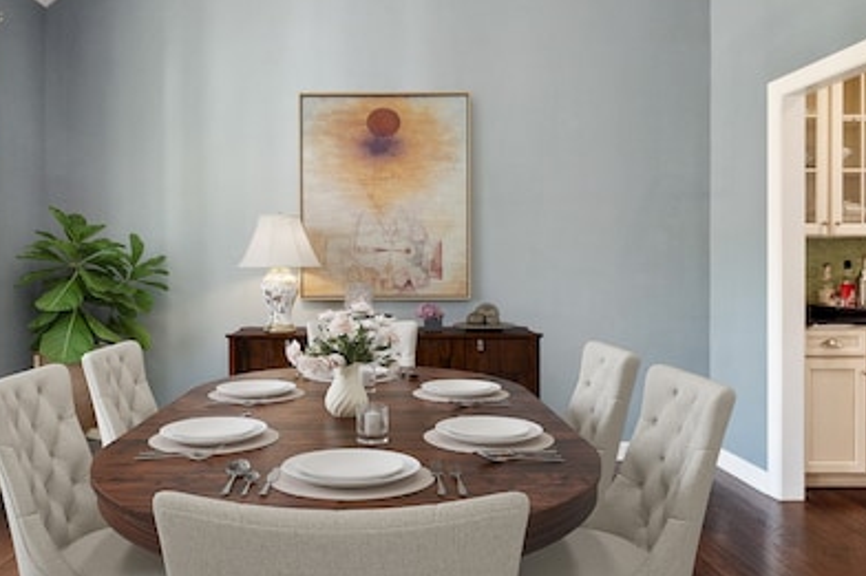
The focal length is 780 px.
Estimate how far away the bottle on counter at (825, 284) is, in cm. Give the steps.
Opposite edges: (827, 262), (827, 306)
Actual span ≈ 25.5 cm
Span in pixels = 306 − 262 = 44 px
Distance = focal length × actual span / span in pixels = 780 × 25.5 / 44 = 452.0 cm
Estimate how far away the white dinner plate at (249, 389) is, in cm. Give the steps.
Opposite edges: (214, 389), (298, 389)
Actual span ≈ 26.5 cm
Span in pixels = 298 − 214 = 84 px
Distance = focal length × actual span / span in pixels = 780 × 26.5 / 84 = 246.1 cm
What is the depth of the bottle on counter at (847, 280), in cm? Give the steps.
Opposite edges: (847, 259), (847, 307)
Actual span ≈ 27.2 cm
Span in pixels = 307 − 259 = 48 px
Distance = focal length × actual span / span in pixels = 780 × 27.2 / 48 = 442.0 cm
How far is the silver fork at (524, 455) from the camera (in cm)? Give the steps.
Opposite edges: (478, 455), (562, 457)
Actual span ≈ 18.8 cm
Span in pixels = √((562 − 478)² + (457 − 455)²) = 84 px
Distance = focal length × actual span / span in pixels = 780 × 18.8 / 84 = 174.6 cm
